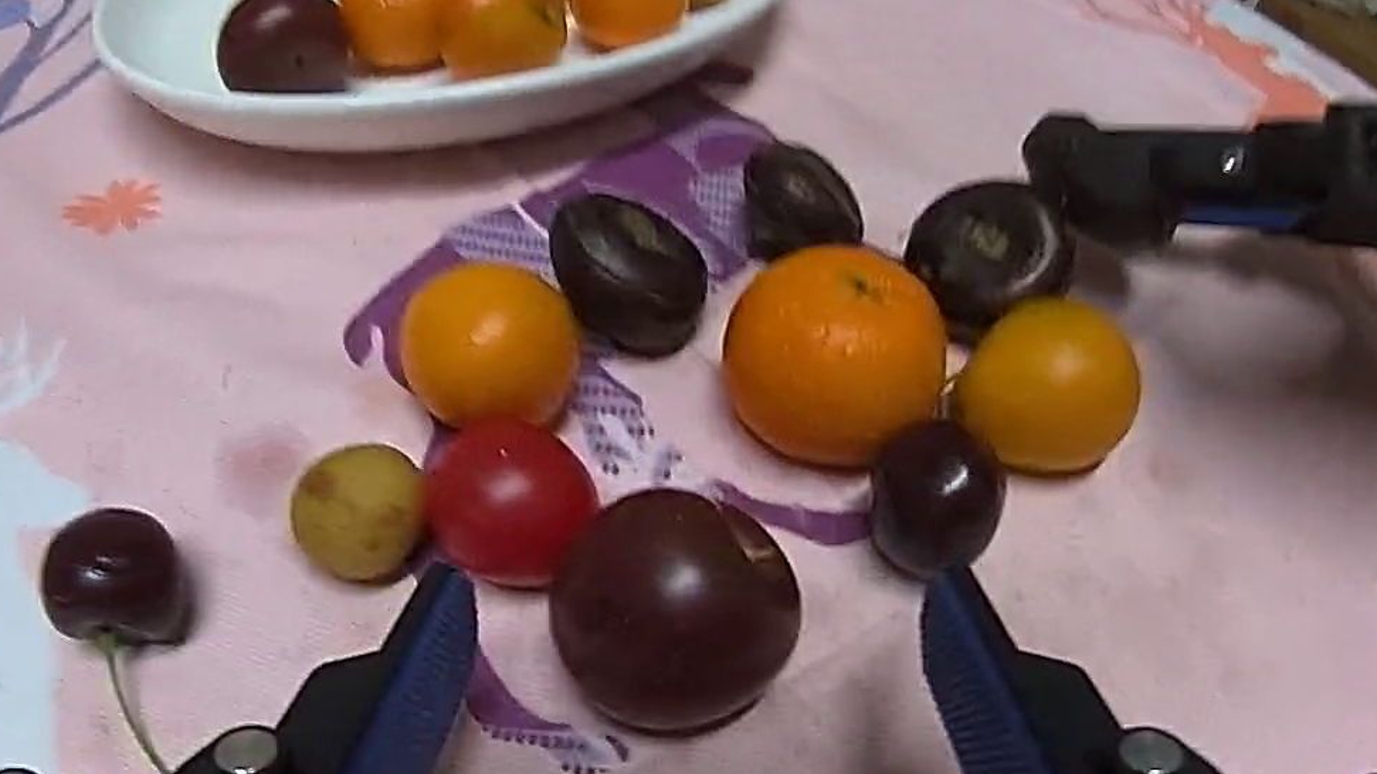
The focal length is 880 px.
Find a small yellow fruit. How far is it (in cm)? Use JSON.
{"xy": [358, 511], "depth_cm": 14.2}
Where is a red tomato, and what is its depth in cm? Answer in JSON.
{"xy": [511, 499], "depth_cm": 14.3}
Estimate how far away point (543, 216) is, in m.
0.223
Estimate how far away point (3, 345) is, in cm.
17.7
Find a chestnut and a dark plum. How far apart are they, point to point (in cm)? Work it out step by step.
Chestnut: at (989, 251), depth ≈ 18.5 cm
Dark plum: at (674, 627), depth ≈ 12.1 cm
Offset in the image plane ≈ 9.3 cm
Depth offset = 18.5 − 12.1 = 6.4 cm
Total distance = √(offset in the image plane² + depth offset²) = √(9.3² + 6.4²) = 11.3 cm
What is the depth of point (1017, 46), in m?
0.313
